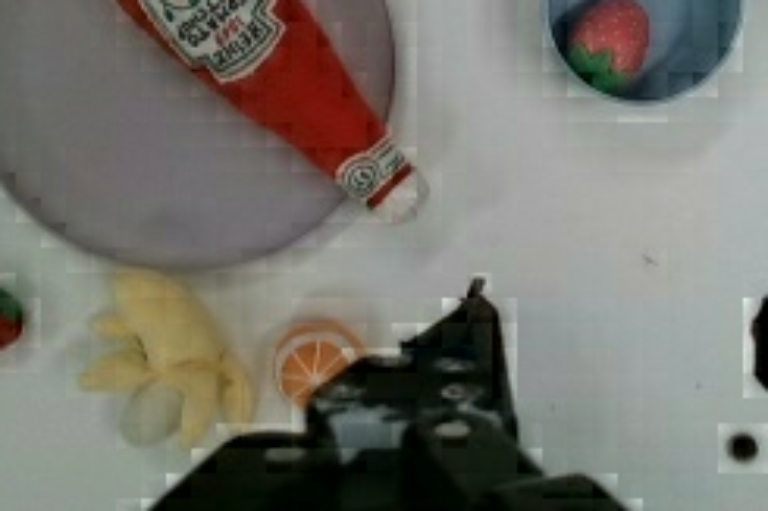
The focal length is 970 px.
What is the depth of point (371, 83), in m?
0.55
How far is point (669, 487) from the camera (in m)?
0.56
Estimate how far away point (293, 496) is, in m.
0.10
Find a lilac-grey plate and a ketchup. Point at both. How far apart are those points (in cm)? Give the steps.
Lilac-grey plate: at (79, 164), depth ≈ 55.2 cm
Ketchup: at (249, 42), depth ≈ 50.5 cm
Difference in the image plane ≈ 12.4 cm
Depth difference = 55.2 − 50.5 = 4.7 cm
Total distance = √(difference in the image plane² + depth difference²) = √(12.4² + 4.7²) = 13.3 cm
